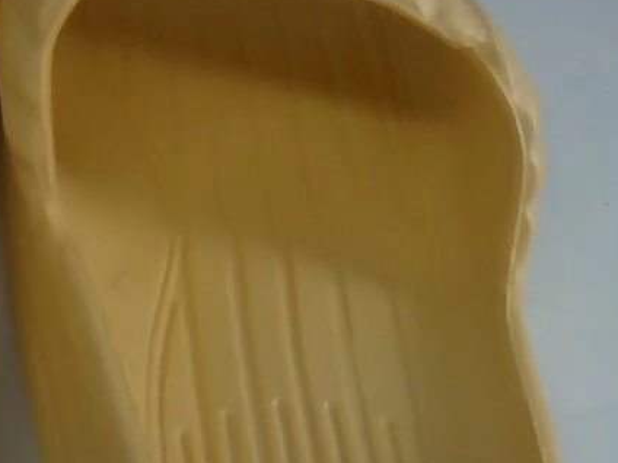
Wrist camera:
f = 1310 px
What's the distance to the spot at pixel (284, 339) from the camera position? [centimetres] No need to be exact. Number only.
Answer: 24
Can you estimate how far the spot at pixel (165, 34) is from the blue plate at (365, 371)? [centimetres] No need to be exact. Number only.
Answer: Blue plate not found
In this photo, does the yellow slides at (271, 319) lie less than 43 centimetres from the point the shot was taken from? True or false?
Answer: True
